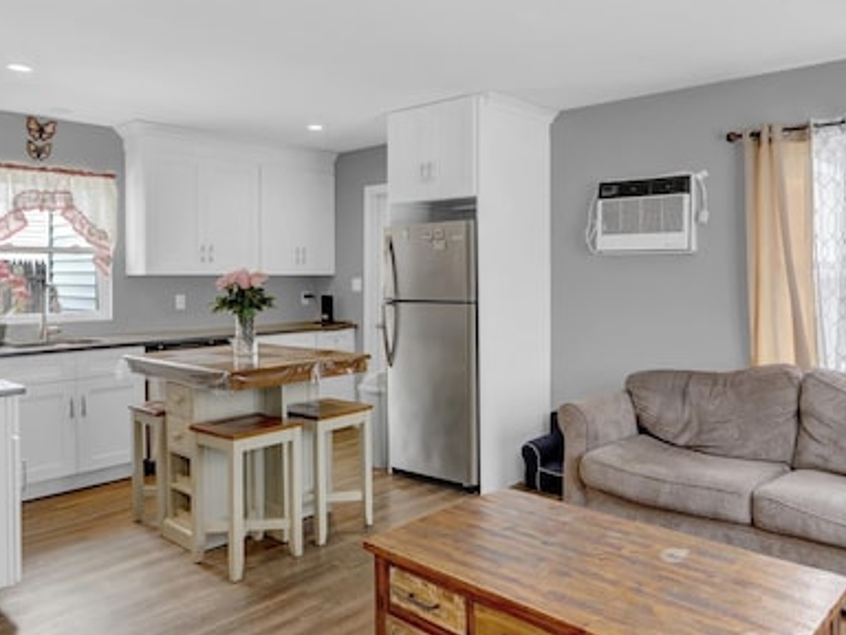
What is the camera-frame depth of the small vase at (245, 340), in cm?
350.1
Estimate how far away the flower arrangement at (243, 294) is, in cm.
348.0
